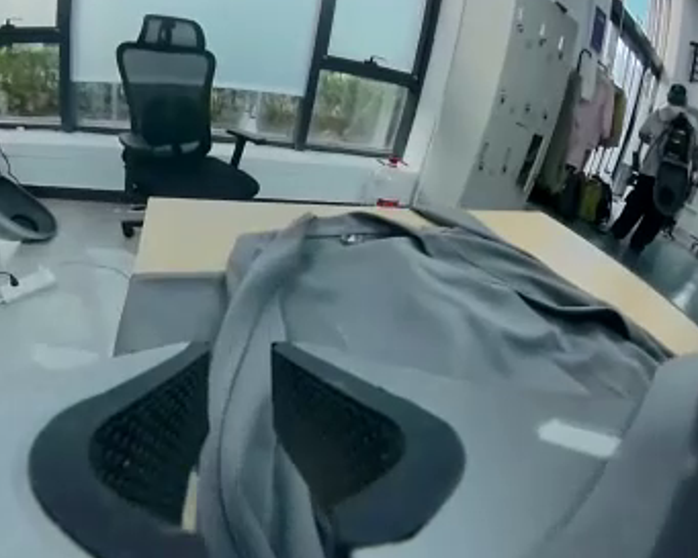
Distance, point column 418, row 172 to the shirt at column 437, row 291? I need it in feet. My estimate is 7.0 feet.
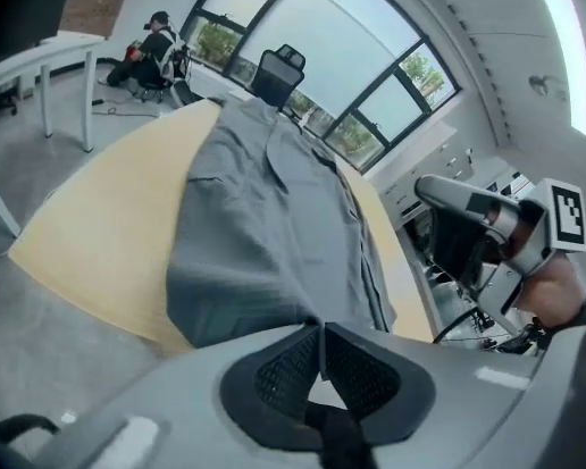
Distance, the shirt at column 270, row 216 to point column 319, row 100? I need it in feet. My estimate is 8.0 feet.
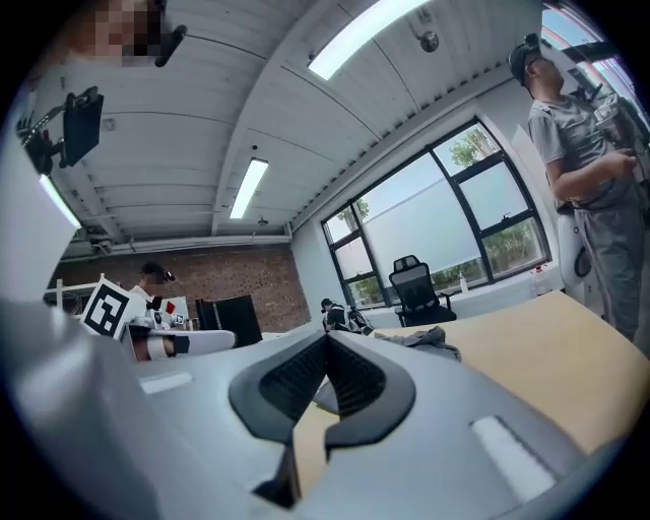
Distance, point column 209, row 212 to point column 293, row 150? I need it in feet. My estimate is 5.1 feet.
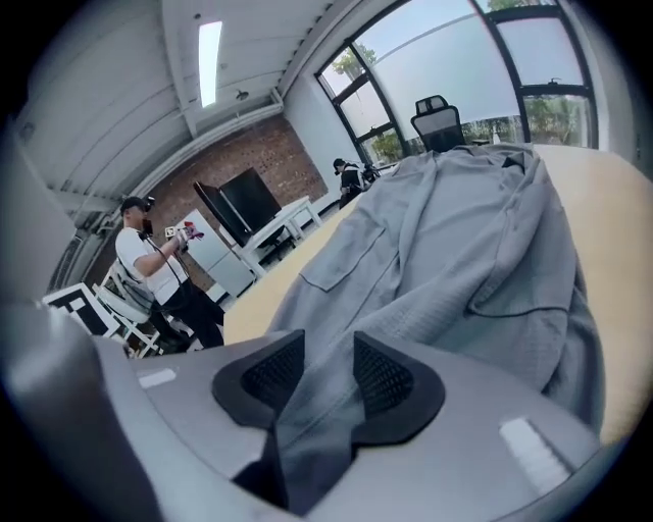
Distance, point column 251, row 275 to point column 219, row 193? I need it in feet. My estimate is 5.7 feet.
